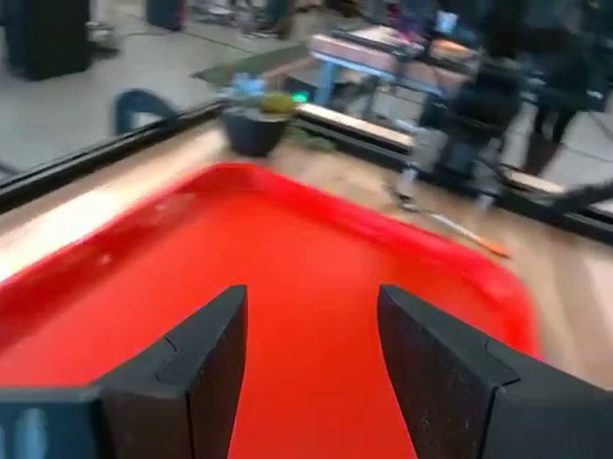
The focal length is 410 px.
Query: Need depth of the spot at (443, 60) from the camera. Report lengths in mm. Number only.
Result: 1545
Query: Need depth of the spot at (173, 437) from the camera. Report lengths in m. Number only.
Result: 0.051
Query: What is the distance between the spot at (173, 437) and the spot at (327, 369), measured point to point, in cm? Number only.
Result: 25.4
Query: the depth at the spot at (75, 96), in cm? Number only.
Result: 287.0
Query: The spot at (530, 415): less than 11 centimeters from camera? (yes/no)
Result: yes
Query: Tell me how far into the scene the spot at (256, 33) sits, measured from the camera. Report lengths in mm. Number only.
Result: 5303
